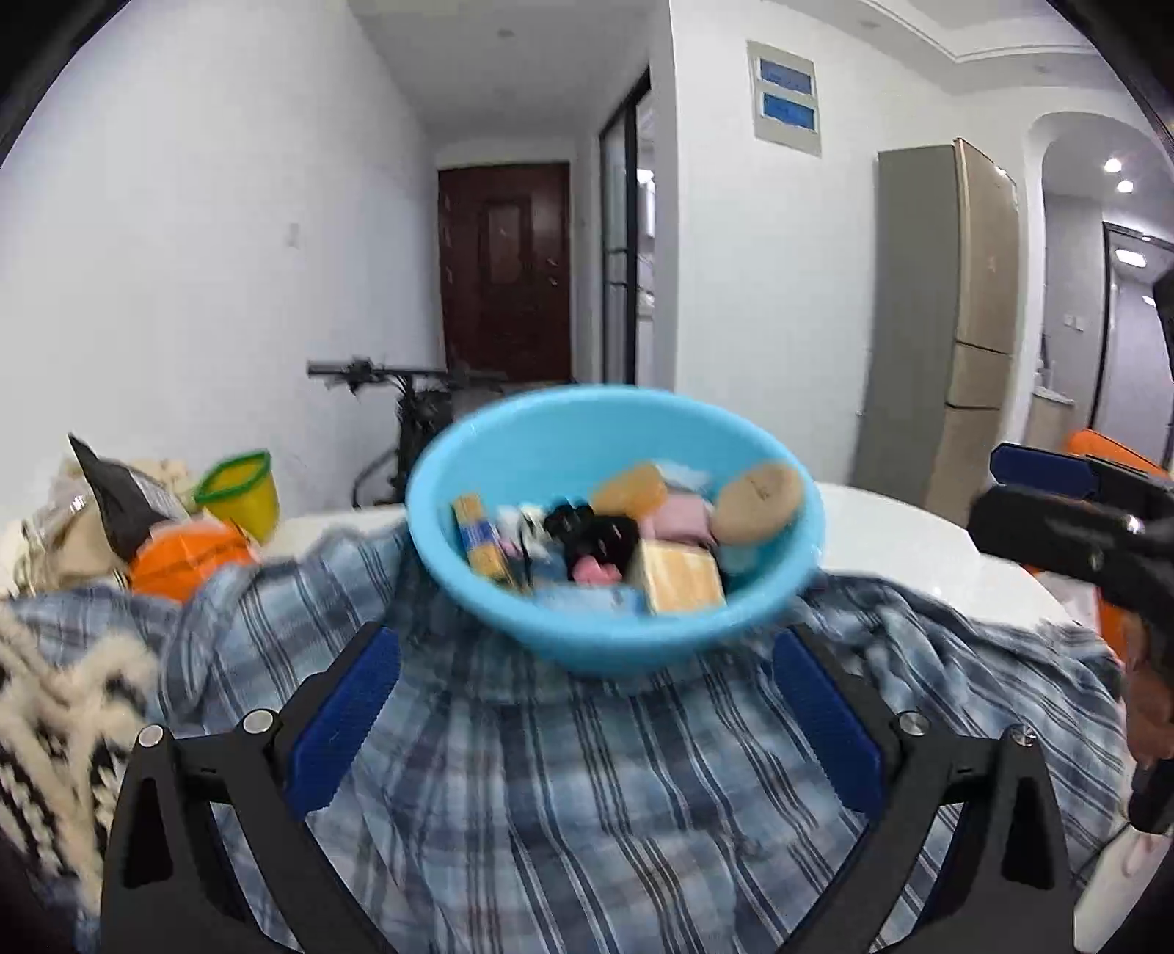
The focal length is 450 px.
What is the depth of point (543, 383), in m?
4.263
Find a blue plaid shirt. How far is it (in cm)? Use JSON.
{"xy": [587, 792], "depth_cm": 22.7}
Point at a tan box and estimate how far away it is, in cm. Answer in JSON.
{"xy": [678, 579], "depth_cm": 29.3}
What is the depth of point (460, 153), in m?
3.053
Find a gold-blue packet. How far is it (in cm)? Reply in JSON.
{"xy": [478, 539], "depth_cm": 30.7}
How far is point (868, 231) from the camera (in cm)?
139.8
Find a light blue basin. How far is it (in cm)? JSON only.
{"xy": [587, 638], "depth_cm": 20.9}
